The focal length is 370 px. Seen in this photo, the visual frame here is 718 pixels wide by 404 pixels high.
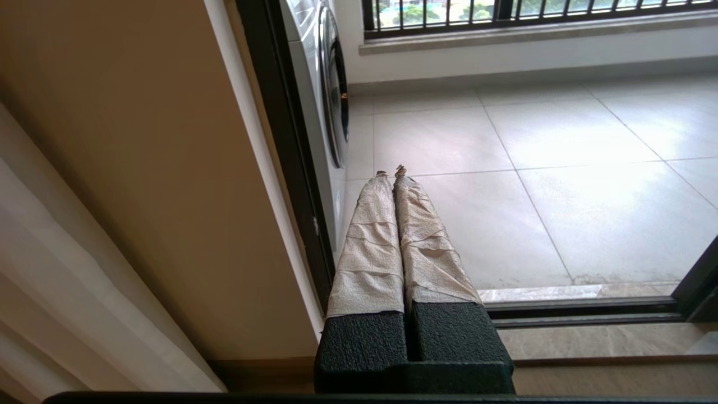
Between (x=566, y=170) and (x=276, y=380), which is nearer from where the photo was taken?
(x=276, y=380)

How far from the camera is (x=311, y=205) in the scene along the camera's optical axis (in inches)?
27.11

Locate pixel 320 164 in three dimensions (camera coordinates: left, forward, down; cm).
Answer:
(11.1, 99.0, -11.9)

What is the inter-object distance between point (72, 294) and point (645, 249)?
1563mm

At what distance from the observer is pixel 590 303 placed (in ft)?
3.427

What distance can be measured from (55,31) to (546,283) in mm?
1312

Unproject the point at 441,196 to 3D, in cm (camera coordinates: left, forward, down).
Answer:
(-33.3, 152.4, -4.7)

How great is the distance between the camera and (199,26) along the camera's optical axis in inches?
14.87

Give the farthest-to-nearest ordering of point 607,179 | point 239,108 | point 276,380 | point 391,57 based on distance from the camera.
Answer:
point 391,57, point 607,179, point 276,380, point 239,108

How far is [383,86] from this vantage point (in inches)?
86.29

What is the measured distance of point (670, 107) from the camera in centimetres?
180.9

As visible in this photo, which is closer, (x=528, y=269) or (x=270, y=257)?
(x=270, y=257)

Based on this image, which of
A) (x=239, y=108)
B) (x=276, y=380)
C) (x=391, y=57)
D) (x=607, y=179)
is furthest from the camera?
(x=391, y=57)

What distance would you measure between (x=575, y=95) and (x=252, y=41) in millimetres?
2003

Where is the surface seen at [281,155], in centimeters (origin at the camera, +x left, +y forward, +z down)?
(13.0, 59.6, -8.6)

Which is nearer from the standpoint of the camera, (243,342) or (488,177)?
(243,342)

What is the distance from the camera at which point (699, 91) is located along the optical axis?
188.0 centimetres

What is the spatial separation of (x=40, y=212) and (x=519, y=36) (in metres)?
2.195

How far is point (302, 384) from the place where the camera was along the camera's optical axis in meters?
0.974

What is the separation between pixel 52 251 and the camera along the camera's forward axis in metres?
0.470

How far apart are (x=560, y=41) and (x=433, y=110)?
2.655 feet

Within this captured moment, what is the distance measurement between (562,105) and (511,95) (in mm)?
263

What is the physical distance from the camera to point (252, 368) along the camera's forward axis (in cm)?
97.4
